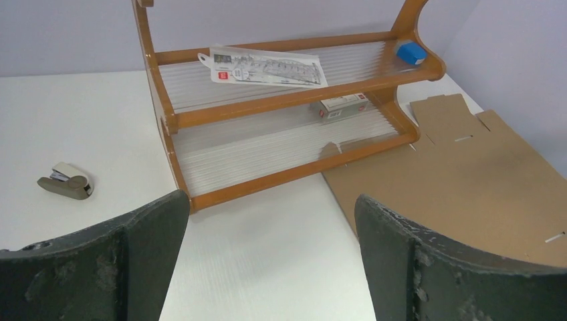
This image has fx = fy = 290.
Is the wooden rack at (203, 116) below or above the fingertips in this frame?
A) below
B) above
B

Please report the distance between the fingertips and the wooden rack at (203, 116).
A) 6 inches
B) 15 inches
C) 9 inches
C

